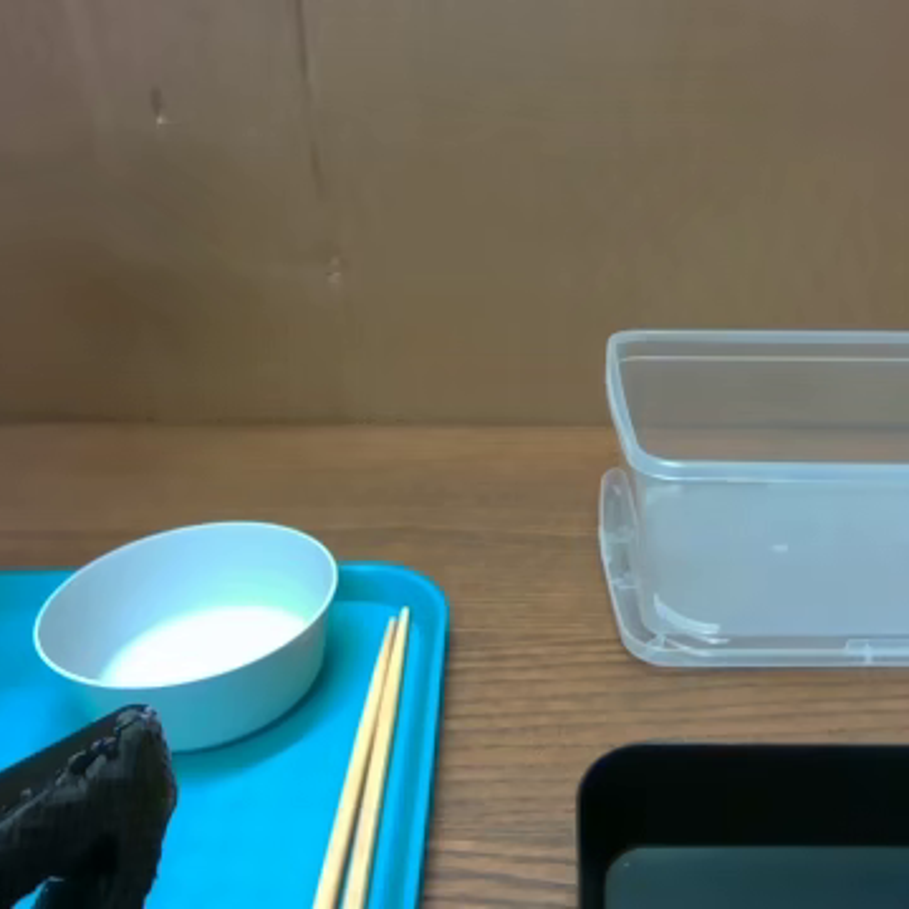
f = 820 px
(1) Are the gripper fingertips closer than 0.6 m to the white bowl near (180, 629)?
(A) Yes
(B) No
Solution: A
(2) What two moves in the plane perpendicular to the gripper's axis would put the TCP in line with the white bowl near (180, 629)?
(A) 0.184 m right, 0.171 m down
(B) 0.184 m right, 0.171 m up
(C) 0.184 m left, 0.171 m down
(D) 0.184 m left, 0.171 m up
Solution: C
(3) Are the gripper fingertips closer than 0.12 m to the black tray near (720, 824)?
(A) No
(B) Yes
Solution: A
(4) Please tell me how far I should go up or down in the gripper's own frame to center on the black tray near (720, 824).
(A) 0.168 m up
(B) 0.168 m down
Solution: B
